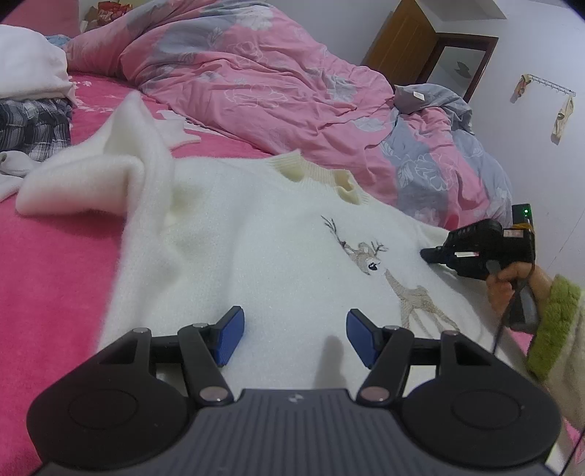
**Question:** Tell me how far into the scene the spot at pixel (395, 322) sits, measured from the camera. In m, please.
**Answer:** 0.22

**Question:** Work out how far the spot at pixel (395, 322) is from the spot at pixel (83, 162). In m, please.
**Answer:** 0.27

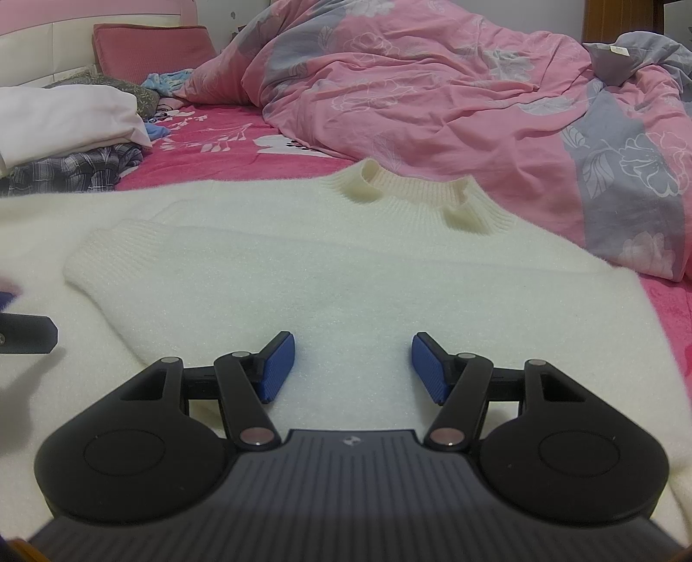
**Question:** Tell me how far into the scene the spot at pixel (440, 244) sits, measured from the camera. In m, please.
**Answer:** 0.24

**Question:** Work out how far the spot at pixel (580, 486) is from the spot at pixel (575, 92). In m, please.
**Answer:** 0.59

